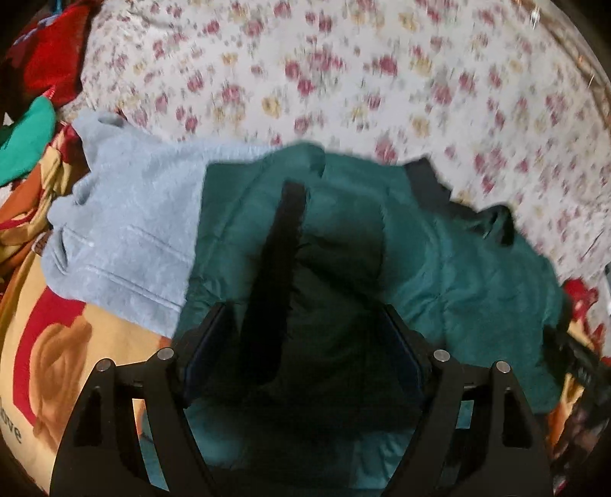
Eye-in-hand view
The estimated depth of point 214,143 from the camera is 22.1 cm.
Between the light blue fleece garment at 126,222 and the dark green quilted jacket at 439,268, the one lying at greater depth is the light blue fleece garment.
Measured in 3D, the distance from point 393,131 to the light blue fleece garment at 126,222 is 28.7 cm.
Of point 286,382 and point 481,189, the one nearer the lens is point 286,382.
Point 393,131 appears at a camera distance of 23.0 cm.
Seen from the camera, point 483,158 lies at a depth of 22.2 cm.
